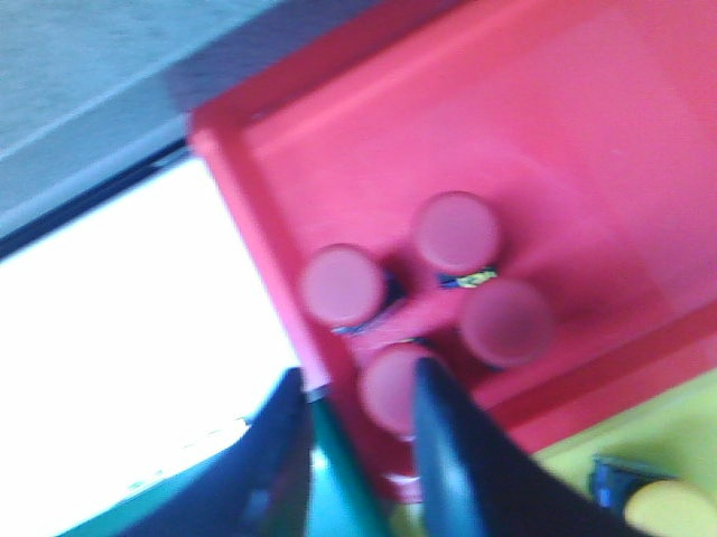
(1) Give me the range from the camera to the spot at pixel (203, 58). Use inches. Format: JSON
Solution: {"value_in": 10}
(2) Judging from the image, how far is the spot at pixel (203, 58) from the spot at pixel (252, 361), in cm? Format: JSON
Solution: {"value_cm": 17}
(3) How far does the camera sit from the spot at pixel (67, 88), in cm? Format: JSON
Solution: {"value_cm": 26}
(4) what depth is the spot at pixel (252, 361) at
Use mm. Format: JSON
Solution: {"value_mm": 325}
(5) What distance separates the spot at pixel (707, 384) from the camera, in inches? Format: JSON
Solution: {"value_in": 11}
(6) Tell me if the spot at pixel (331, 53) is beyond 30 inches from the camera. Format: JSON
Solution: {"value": false}
